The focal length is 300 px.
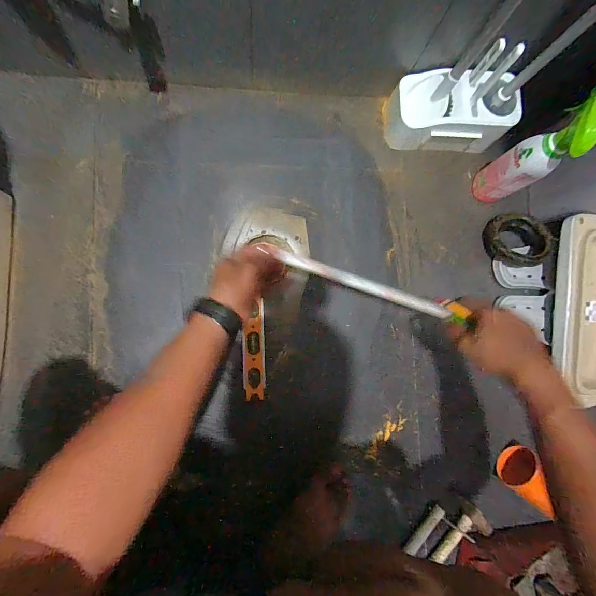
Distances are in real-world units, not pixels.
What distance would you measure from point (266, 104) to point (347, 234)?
0.29m

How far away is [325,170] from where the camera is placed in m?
0.62

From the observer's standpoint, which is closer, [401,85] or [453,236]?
[401,85]

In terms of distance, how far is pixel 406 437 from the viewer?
582mm

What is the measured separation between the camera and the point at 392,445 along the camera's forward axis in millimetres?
578

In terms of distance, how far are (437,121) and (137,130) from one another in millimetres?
553

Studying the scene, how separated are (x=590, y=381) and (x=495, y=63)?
59.7 cm

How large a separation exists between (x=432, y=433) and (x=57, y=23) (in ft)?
3.08

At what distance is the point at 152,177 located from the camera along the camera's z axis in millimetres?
578

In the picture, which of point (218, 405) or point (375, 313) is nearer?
point (218, 405)

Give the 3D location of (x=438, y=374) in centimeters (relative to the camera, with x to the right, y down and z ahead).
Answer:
(28.0, 15.4, 60.1)

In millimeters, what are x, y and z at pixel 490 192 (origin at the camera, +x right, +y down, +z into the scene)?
(381, -206, 600)

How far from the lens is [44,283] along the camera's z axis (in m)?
0.55

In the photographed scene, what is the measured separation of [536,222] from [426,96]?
334 millimetres

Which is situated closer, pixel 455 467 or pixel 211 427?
pixel 211 427

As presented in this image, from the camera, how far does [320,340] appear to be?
1.966 feet

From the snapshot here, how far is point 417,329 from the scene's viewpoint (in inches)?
23.59

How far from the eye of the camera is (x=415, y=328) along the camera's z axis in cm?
59.9

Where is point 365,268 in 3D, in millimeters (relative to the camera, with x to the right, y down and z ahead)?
(135, -57, 603)

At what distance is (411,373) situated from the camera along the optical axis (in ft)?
1.96

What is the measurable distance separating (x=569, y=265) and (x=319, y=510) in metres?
0.64
